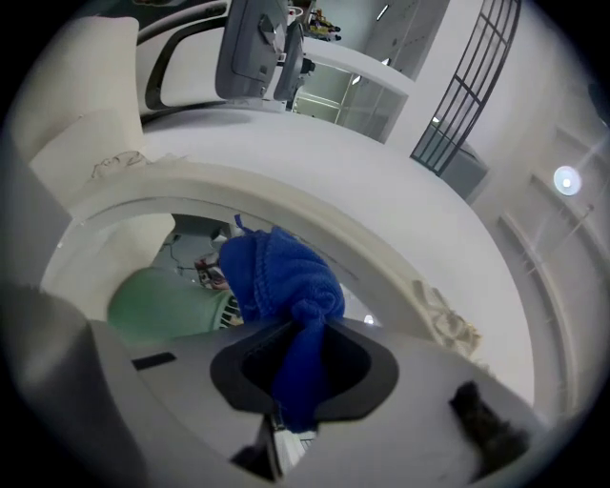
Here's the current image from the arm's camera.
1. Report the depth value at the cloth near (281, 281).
~4.2 inches
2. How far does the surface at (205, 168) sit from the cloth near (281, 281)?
~7.4 inches
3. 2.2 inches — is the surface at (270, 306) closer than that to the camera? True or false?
false
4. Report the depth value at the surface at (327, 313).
~3.9 inches
